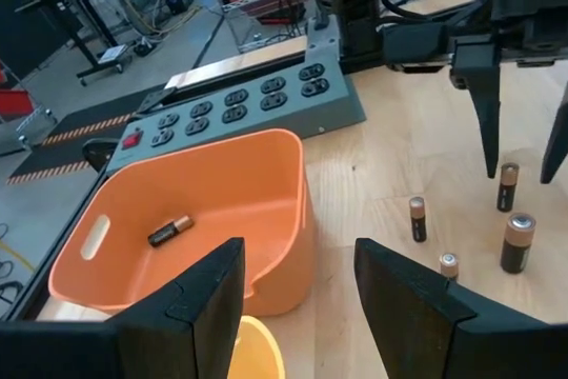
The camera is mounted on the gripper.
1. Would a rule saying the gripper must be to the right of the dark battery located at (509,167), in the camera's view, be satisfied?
no
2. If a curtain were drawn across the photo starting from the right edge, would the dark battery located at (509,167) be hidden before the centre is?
yes
